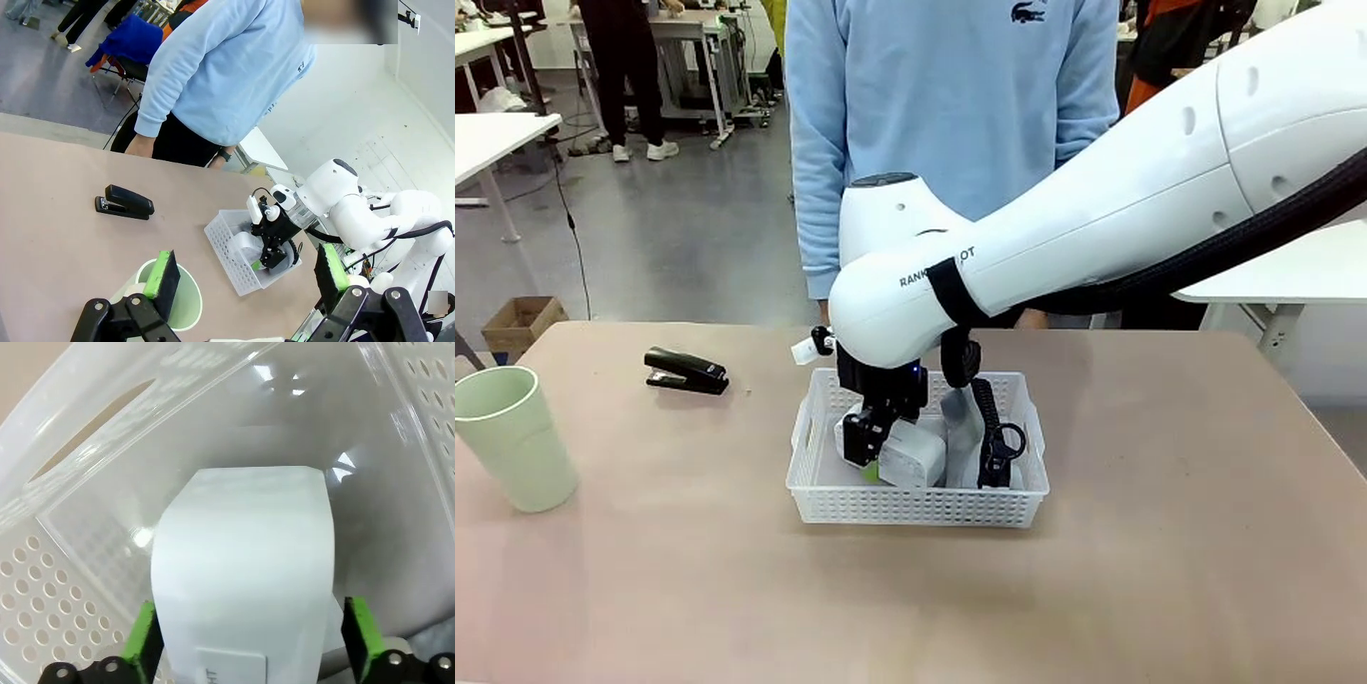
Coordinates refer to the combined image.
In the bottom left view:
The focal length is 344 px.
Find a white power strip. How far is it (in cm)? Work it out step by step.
Position in the image: (242, 554)
Edge pixels: (152, 592), (331, 592)
Apparent span = 331 − 152 = 179 px
Physical span ≈ 4.7 cm
Depth = focal length × physical span ÷ apparent span = 344 × 4.7 ÷ 179 = 9.0 cm
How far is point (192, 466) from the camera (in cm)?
15.1
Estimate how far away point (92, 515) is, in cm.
16.8
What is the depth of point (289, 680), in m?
0.095
